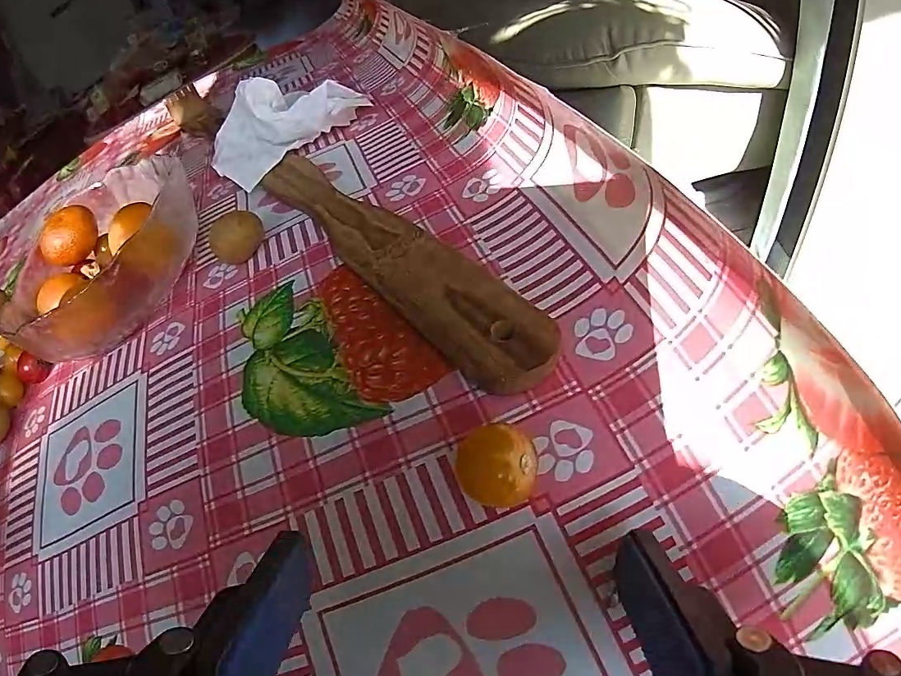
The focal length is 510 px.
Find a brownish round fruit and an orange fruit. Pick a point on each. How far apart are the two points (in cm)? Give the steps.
Brownish round fruit: pixel (235, 234), depth ≈ 20.3 cm
Orange fruit: pixel (496, 468), depth ≈ 12.5 cm
Gap across the image ≈ 14.5 cm
Depth gap = 20.3 - 12.5 = 7.8 cm
Straight-line distance = sqrt(gap across the image^2 + depth gap^2) = sqrt(14.5^2 + 7.8^2) = 16.5 cm
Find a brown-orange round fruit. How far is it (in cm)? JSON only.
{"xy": [57, 286], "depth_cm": 19.2}
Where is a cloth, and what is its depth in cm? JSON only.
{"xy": [267, 123], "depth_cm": 23.5}
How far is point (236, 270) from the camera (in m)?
0.214
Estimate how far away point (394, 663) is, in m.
0.118
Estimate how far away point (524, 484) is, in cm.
12.5
